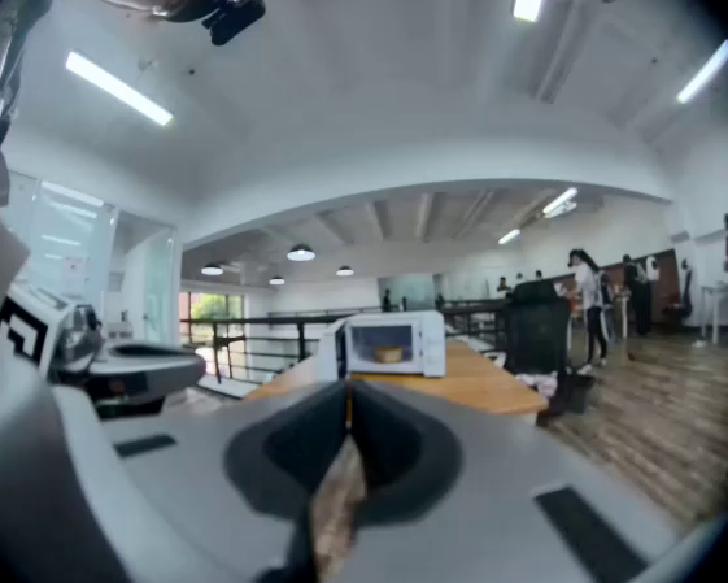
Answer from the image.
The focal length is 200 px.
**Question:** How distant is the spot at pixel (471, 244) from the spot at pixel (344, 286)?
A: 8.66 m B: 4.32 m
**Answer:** B

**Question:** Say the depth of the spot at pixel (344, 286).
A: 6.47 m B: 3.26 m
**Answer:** A

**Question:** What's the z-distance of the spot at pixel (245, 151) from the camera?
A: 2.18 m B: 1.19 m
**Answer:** A

